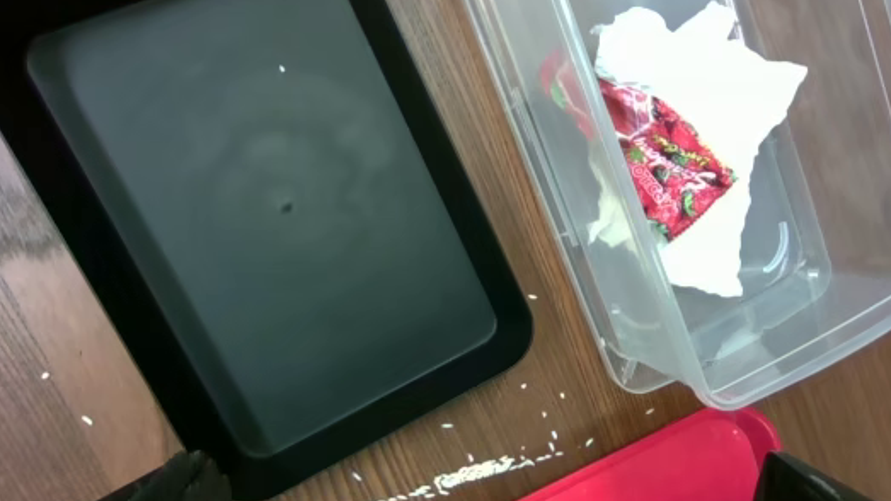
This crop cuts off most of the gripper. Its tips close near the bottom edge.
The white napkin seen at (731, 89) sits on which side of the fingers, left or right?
Right.
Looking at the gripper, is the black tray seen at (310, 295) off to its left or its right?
Left.
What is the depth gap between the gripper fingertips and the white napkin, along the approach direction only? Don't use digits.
Two hundred eighty-seven millimetres.
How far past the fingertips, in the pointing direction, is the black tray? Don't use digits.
Two hundred ten millimetres.
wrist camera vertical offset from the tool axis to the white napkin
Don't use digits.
Thirty-two millimetres up.
